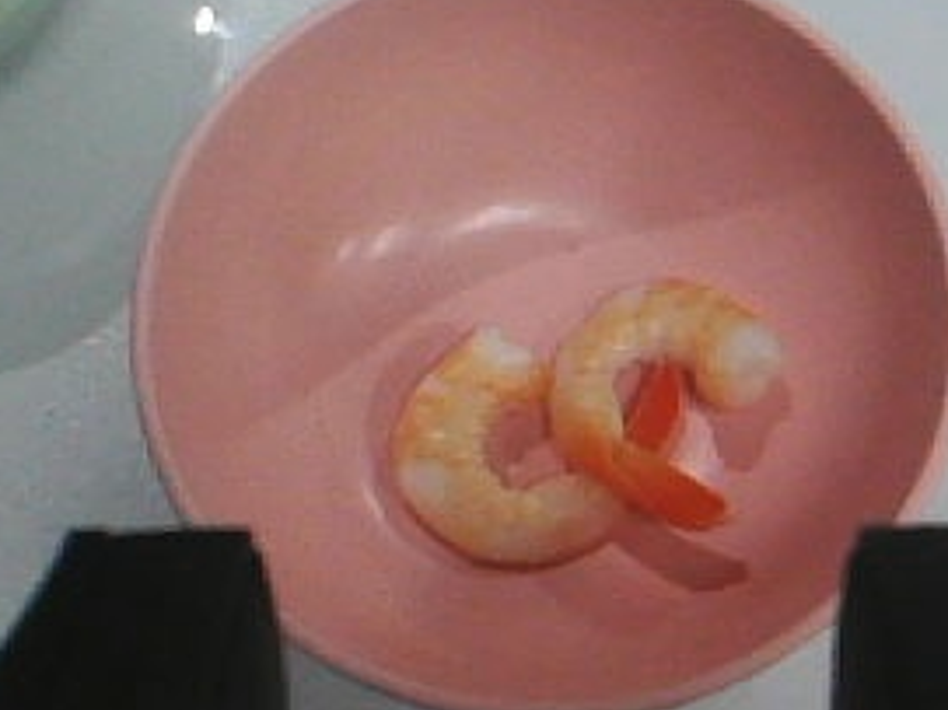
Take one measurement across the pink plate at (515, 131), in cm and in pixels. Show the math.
True span ≈ 13.4 cm
Edges: (291, 34), (818, 628)
Span in pixels = √((818 - 291)² + (628 - 34)²) = 794 px
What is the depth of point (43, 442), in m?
0.335
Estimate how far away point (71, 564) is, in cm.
10.8
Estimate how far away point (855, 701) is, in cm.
10.7
